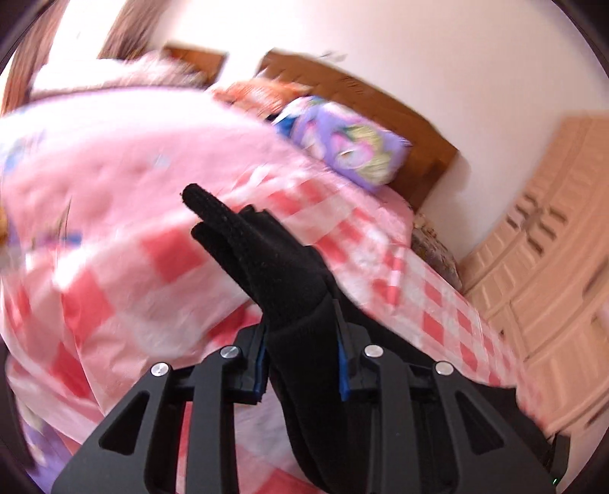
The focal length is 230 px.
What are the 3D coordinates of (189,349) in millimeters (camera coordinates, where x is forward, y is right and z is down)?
(168, -95, 83)

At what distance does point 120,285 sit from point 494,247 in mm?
1871

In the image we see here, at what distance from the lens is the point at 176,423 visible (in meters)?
0.052

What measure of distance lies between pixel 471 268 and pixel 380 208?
3.343 feet

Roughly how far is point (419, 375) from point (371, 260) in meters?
0.368

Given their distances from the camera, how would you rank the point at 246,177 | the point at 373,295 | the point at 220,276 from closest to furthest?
the point at 220,276
the point at 373,295
the point at 246,177

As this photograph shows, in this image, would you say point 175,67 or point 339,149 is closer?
point 339,149

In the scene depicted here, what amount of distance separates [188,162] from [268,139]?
560mm

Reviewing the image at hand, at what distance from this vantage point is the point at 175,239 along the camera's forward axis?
22.6cm

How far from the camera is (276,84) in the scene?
4.142 ft

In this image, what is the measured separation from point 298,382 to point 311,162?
3.463 feet

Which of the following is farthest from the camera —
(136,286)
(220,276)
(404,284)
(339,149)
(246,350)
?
(339,149)

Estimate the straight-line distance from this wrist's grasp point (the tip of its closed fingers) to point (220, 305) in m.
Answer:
0.118

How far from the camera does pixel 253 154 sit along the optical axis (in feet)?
2.552

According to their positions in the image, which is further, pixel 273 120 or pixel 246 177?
pixel 273 120

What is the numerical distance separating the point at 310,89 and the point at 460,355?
1.846 m

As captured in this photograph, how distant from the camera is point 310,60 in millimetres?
1447

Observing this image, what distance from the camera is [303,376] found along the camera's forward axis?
8.8 centimetres

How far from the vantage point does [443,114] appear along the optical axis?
1268 millimetres

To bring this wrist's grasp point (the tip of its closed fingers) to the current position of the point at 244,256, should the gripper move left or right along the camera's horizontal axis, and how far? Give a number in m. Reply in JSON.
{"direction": "left", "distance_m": 0.026}

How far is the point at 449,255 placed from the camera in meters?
1.525

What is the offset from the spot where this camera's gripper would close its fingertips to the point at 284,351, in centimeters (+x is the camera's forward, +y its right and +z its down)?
(-4.3, -0.7, 0.6)

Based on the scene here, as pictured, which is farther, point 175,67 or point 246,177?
point 175,67

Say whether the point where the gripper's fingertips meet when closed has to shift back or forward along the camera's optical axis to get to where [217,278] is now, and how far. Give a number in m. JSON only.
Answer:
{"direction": "forward", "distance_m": 0.103}

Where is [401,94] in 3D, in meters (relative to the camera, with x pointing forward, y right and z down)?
(1.345, 0.730, -1.154)

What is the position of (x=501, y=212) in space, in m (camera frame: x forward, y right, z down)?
(1.316, 1.535, -0.293)

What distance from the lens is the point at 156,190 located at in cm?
41.7
